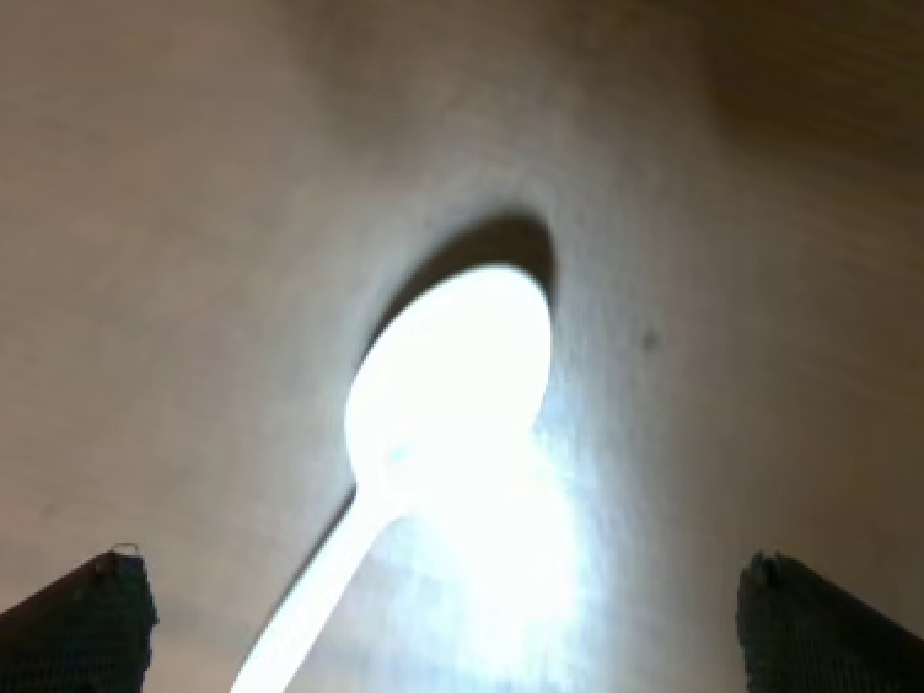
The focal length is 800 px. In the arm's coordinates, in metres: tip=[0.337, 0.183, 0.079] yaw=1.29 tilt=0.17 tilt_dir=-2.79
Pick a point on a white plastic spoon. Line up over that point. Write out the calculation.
White plastic spoon: pixel (455, 372)
Spot straight below the gripper: (467, 364)
Offset right in the picture ≈ -0.002 m
Offset up in the picture ≈ -0.003 m
Picture right, in the arm's axes = (cos(yaw), sin(yaw)) = (cos(1.29), sin(1.29)) = (0.277, 0.961)
Picture up, in the arm's axes = (-sin(yaw), cos(yaw)) = (-0.961, 0.277)
Move = offset right × picture right + offset up × picture up = -0.002 × (0.277, 0.961) + (-0.003) × (-0.961, 0.277) = (0.002, -0.003) m
Target = tip + move = (0.337, 0.183) + (0.002, -0.003) = (0.339, 0.180) m
Distance to move = √(0.002² + (-0.003)²) = 0.004 m
Lined up before the move (within 0.02 m)? 0.004 < 0.02, so yes
